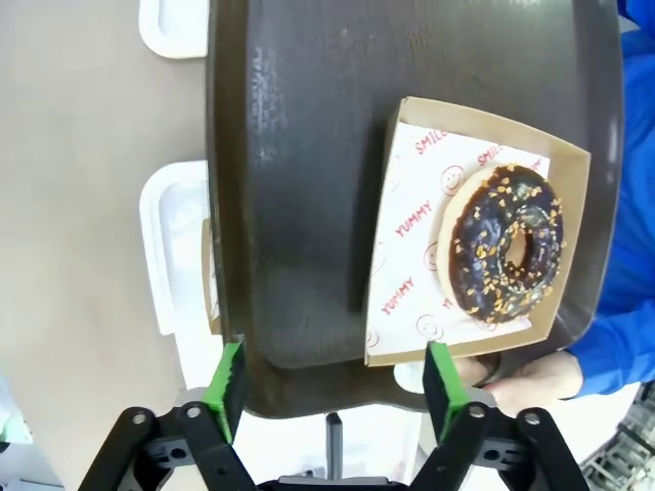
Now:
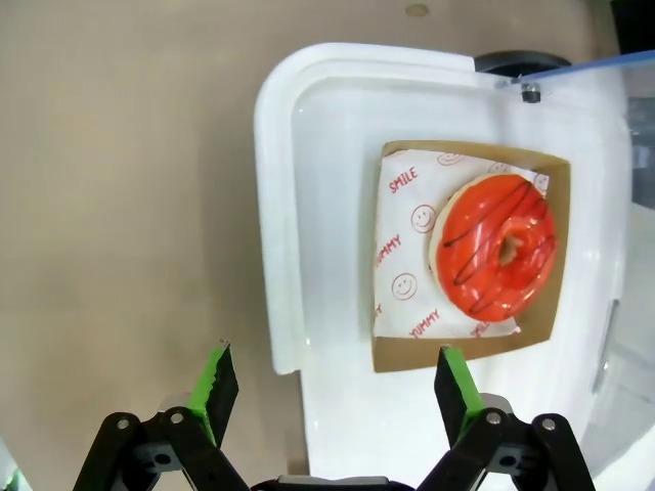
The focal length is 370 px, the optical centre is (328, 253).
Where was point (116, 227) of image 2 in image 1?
[77, 258]
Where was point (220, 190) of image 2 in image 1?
[129, 238]
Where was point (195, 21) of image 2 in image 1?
[110, 142]
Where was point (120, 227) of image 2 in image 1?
[80, 258]
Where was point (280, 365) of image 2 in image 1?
[162, 329]
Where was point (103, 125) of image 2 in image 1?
[67, 203]
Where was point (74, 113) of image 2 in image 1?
[49, 195]
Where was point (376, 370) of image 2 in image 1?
[211, 334]
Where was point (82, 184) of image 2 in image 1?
[58, 235]
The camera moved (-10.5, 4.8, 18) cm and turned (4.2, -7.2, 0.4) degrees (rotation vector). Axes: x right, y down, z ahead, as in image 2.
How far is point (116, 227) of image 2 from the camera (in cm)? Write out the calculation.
In image 1: (77, 258)
Lens distortion: too large to triangulate
Depth ≈ 19.3 cm
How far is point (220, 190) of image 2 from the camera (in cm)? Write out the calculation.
In image 1: (129, 238)
Lens distortion: too large to triangulate
Depth ≈ 20.2 cm
